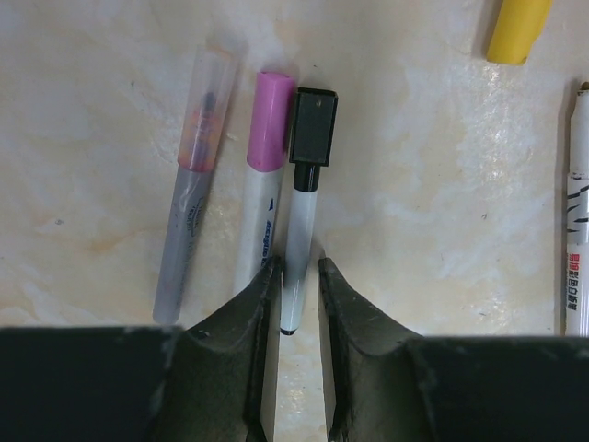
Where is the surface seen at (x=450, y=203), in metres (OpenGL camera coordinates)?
(0.057, 0.007, -0.135)

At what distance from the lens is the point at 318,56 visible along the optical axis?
113 mm

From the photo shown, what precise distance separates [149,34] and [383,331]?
110 millimetres

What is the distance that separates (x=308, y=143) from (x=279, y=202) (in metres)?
0.03

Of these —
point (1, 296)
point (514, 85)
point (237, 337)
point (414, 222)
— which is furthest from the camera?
point (1, 296)

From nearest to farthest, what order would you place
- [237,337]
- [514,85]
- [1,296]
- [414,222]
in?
[237,337] → [514,85] → [414,222] → [1,296]

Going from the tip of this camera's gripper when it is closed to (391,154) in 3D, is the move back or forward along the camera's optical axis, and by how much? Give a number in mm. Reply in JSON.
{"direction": "back", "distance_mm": 22}

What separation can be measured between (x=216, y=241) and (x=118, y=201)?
4.1cm

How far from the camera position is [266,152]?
11.8 cm

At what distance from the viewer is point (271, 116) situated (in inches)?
4.41

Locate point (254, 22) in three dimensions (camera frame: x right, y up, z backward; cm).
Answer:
(-1.4, 6.1, -10.9)

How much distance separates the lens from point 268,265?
0.13m

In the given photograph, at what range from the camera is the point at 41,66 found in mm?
117

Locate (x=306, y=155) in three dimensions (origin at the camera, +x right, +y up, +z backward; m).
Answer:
(0.002, 0.021, -0.115)

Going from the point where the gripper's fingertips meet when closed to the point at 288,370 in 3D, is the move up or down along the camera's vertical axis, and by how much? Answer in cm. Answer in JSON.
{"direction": "down", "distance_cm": 5.7}

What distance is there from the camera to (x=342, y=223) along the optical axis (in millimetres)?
141

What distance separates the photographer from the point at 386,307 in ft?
0.53

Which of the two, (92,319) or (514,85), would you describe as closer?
(514,85)

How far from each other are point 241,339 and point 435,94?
0.10m

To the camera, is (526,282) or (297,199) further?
(526,282)

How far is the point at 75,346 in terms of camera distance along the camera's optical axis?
34mm

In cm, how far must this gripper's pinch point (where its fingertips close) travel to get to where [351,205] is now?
3.4

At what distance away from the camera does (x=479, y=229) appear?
0.14 metres

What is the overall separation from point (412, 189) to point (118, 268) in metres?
0.13

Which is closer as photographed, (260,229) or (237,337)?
(237,337)

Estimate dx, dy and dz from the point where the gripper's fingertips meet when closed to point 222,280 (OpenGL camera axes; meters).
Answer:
(-0.035, -0.007, -0.008)

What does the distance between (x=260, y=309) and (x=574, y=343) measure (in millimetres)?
69
